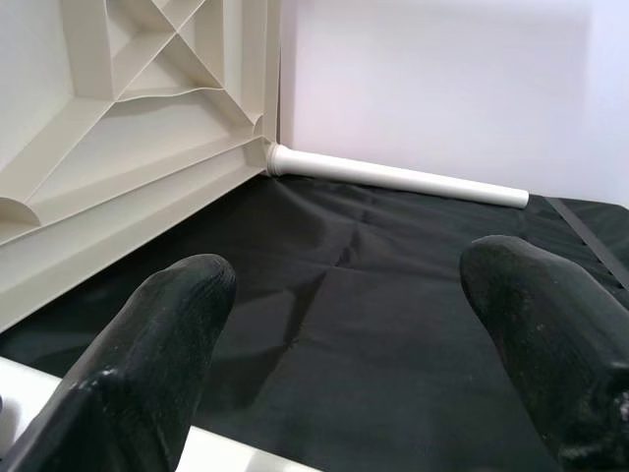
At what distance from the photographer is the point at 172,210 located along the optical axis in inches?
14.37

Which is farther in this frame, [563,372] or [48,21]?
[48,21]

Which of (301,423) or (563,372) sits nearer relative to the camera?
(563,372)

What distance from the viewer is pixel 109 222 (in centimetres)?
29.1

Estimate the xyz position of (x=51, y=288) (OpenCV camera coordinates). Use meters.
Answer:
(-0.164, 0.037, 0.244)

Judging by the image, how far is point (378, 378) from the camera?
0.262m

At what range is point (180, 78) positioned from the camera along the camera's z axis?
33.4 cm

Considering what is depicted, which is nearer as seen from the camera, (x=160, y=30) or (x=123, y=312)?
(x=123, y=312)

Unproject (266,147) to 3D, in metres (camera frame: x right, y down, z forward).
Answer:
(-0.074, -0.119, 0.587)

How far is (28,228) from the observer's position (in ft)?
0.722

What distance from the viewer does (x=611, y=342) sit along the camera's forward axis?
2.31 inches

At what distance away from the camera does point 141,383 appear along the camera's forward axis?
0.060m

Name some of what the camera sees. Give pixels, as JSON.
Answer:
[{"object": "upturned tabletop", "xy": [129, 147]}]

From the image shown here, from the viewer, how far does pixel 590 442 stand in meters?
0.060

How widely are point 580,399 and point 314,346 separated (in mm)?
235

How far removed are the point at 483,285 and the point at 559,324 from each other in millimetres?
24

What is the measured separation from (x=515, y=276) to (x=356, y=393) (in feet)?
0.641
